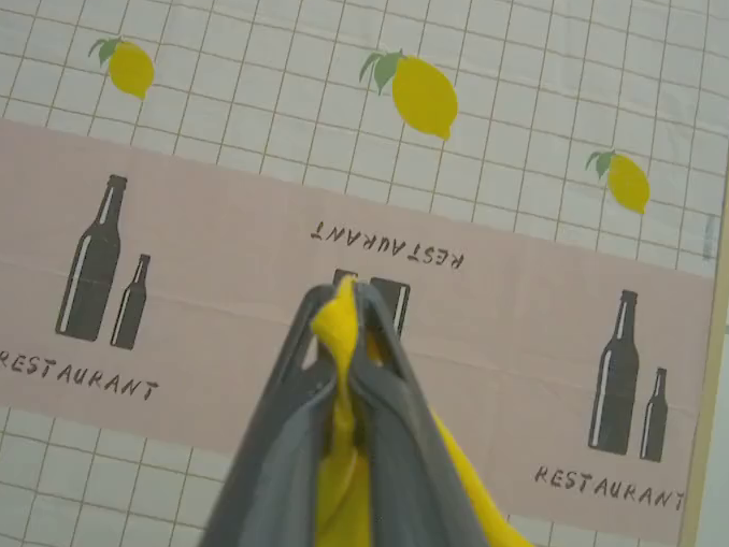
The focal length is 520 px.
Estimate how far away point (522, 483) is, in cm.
55.2
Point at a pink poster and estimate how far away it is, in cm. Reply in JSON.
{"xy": [58, 273], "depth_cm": 57.5}
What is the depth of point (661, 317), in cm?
58.6
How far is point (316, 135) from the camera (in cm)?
59.9
